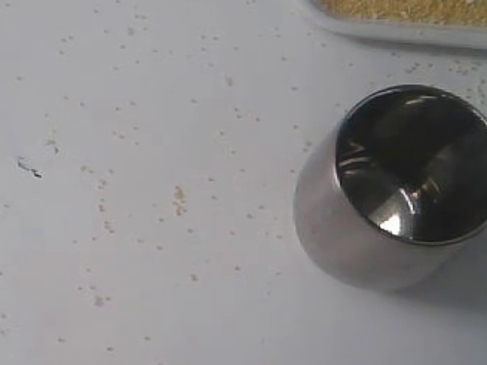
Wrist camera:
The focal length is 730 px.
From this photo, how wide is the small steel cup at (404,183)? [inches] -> 3.4 in.
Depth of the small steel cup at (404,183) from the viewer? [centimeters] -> 33.6 cm.
